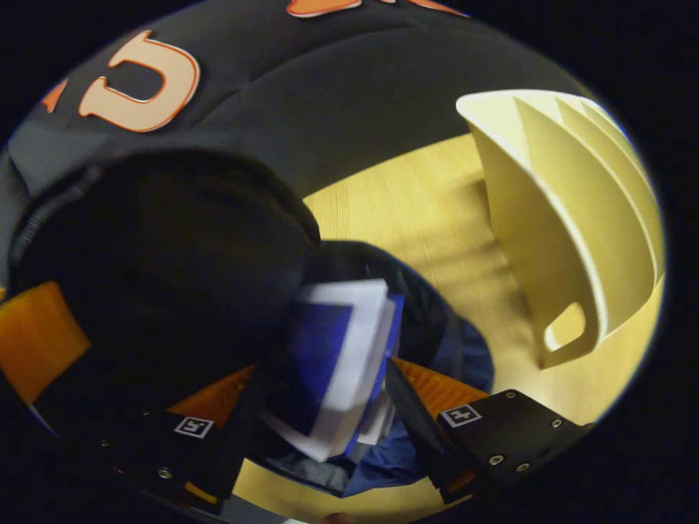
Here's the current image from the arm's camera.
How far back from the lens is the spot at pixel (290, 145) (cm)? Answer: Approximately 40.2 cm
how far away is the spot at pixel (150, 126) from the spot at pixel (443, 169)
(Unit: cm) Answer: Approximately 59.0 cm
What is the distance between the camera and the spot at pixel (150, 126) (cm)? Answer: Approximately 25.4 cm
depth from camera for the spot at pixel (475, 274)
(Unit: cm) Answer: Approximately 26.8 cm
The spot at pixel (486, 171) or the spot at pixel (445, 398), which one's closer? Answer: The spot at pixel (445, 398)
